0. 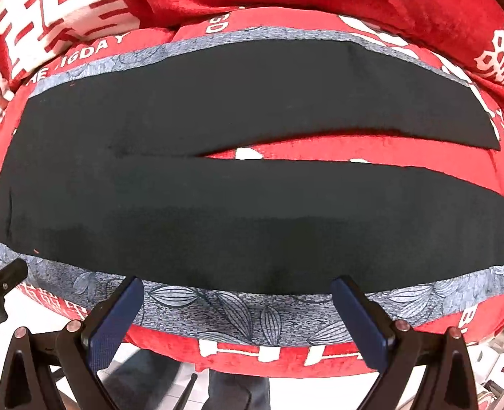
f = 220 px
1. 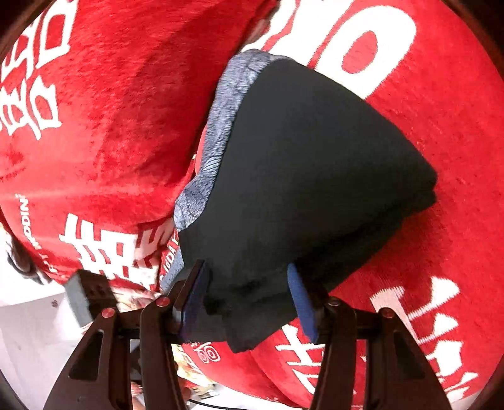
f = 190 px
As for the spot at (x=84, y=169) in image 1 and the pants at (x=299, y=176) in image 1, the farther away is the spot at (x=84, y=169) in image 1.
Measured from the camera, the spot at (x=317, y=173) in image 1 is 9.9 cm away.
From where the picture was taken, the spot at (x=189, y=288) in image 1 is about 8.7 cm away.
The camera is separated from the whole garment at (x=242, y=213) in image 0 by 18.8 cm.
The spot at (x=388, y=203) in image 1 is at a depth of 8.3 cm.
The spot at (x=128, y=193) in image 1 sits 31.2 cm from the camera.
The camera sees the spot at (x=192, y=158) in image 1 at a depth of 30.6 cm.
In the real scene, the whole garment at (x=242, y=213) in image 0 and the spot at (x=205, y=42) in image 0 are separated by 22.8 cm, point to point.
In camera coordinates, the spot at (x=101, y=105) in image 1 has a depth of 14.9 cm.
